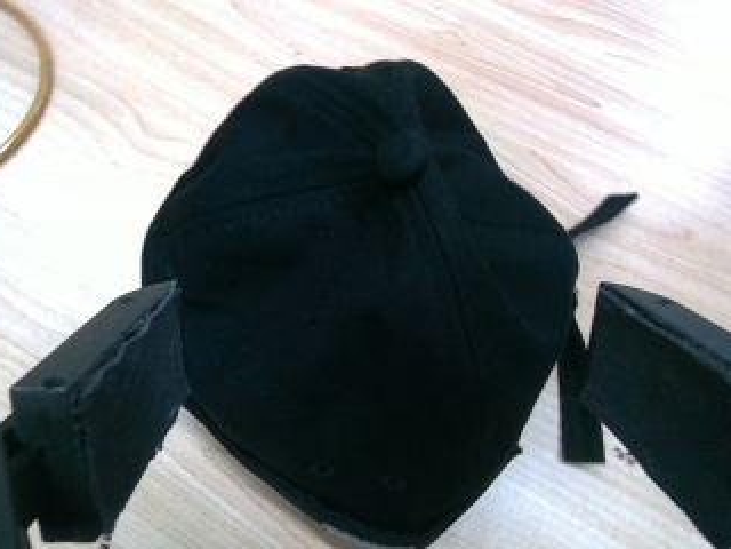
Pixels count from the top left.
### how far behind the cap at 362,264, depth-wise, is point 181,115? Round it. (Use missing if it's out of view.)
12 cm, approximately.

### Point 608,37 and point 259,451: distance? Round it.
About 34 cm, straight-line.

